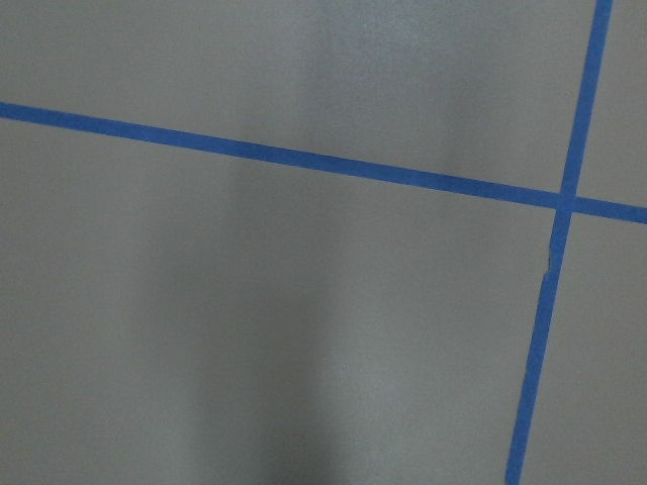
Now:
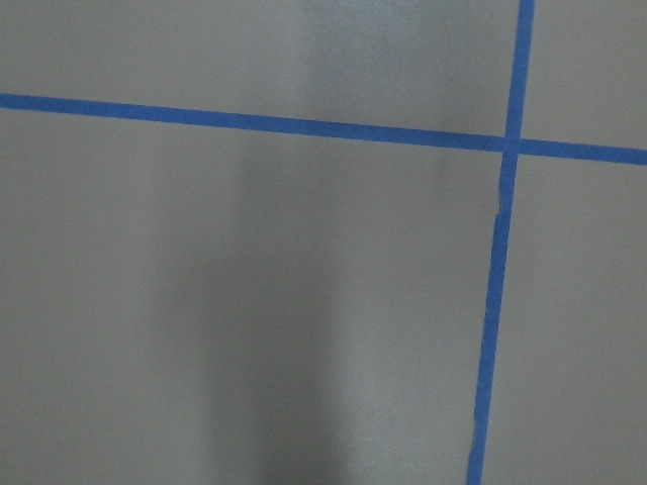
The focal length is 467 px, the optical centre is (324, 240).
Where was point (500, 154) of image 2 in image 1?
[553, 210]
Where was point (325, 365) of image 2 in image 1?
[354, 417]
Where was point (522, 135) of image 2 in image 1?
[578, 193]
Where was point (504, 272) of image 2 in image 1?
[549, 333]
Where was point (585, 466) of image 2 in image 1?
out of view
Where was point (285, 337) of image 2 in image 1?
[315, 386]
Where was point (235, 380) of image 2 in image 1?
[259, 426]
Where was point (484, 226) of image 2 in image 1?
[531, 285]
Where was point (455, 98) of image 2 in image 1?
[511, 149]
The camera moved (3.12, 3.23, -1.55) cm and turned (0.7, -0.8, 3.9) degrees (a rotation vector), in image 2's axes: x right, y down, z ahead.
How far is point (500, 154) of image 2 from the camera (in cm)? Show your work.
Match in image 1: (553, 210)
Lens distortion: small
With the camera's turn undone = (553, 210) rotated by (-0.7, 0.8, -3.9) degrees = (559, 200)
Parallax in x = 559 - 500 = 59 px
Pixels from centre = 559 - 324 = 235 px
Depth = (focal length * move right - pixels from centre * move ahead) / parallax = (467 * 3.12 - 235 * (-1.55)) / 59 = (1457.04 - (-364.25)) / 59 = 1821.29 / 59 = 30.9 cm
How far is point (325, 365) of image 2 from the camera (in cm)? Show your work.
Match in image 1: (354, 417)
Lens distortion: small
With the camera's turn undone = (354, 417) rotated by (-0.7, 0.8, -3.9) degrees = (373, 421)
Parallax in y = 421 - 365 = 56 px
Pixels from centre = 421 - 240 = 181 px
Depth = (focal length * move down - pixels from centre * move ahead) / parallax = (467 * 3.23 - 181 * (-1.55)) / 56 = (1508.41 - (-280.55)) / 56 = 1788.96 / 56 = 31.9 cm
